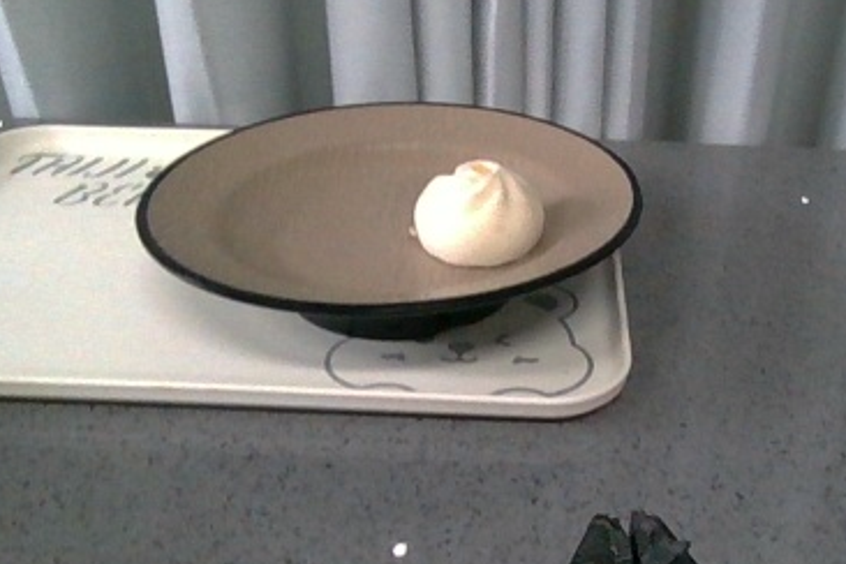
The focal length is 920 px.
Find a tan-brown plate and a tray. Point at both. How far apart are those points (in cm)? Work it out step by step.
Tan-brown plate: at (285, 216), depth ≈ 45.1 cm
Tray: at (8, 280), depth ≈ 45.1 cm
Difference across the image ≈ 14.1 cm
Depth difference = 45.1 - 45.1 = 0.0 cm
Distance = sqrt(difference across the image^2 + depth difference^2) = sqrt(14.1^2 + 0.0^2) = 14.1 cm
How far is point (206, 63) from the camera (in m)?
0.603
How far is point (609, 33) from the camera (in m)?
0.601
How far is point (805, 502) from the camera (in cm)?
33.0
